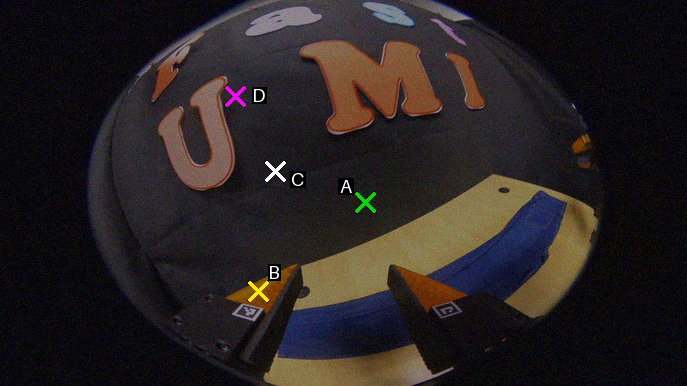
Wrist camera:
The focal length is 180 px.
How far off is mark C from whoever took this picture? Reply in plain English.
About 16.9 inches from the camera.
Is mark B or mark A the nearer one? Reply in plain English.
Looks like mark B.
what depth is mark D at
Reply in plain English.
11.7 inches or so.
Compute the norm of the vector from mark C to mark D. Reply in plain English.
Roughly 10.4 inches in a straight line.
